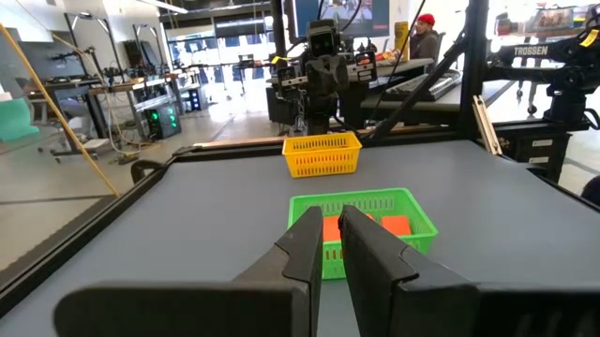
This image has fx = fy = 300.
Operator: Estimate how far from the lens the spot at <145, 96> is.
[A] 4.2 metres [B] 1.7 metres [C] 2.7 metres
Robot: A
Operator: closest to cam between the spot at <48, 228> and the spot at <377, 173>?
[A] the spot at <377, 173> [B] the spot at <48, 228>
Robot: A
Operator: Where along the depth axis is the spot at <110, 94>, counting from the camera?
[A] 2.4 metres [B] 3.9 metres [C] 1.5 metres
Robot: B
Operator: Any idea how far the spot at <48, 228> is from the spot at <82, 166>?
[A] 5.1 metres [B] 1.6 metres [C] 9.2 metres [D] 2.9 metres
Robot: B
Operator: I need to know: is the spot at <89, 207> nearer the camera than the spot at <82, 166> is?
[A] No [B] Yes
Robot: B
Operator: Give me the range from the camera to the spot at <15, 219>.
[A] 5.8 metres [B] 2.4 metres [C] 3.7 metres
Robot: B
